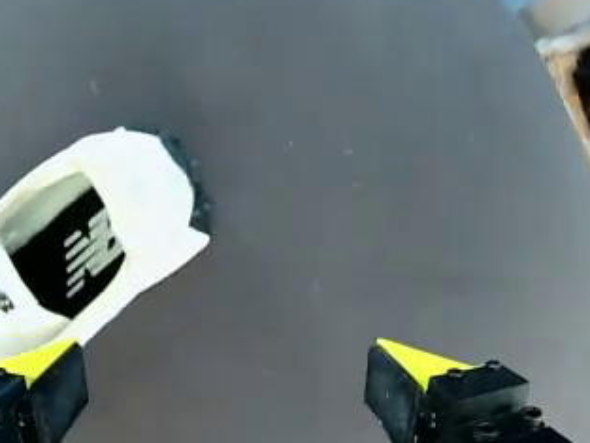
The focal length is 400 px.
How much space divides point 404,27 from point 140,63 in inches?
7.82

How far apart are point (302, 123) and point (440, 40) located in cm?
14.0

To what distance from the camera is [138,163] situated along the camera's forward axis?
150 mm

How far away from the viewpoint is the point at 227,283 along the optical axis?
0.256 meters

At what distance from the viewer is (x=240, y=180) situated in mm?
254

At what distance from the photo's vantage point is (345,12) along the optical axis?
0.868 ft

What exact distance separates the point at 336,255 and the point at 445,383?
0.197 meters

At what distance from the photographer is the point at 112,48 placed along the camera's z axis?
229 millimetres

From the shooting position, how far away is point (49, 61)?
8.63 inches

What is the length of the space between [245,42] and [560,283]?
359 mm

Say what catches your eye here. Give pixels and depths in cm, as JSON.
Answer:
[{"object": "shoe", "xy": [53, 272], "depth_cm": 19.4}]

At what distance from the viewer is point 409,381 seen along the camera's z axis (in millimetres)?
84

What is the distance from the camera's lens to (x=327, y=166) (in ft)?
0.875

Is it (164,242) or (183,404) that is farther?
(183,404)

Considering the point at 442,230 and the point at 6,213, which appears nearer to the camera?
the point at 6,213

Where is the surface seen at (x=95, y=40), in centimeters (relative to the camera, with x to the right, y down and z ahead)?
(-13.3, -12.3, 22.6)

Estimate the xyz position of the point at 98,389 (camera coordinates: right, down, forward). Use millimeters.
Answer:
(-133, 122, 240)

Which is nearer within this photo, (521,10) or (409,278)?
(409,278)
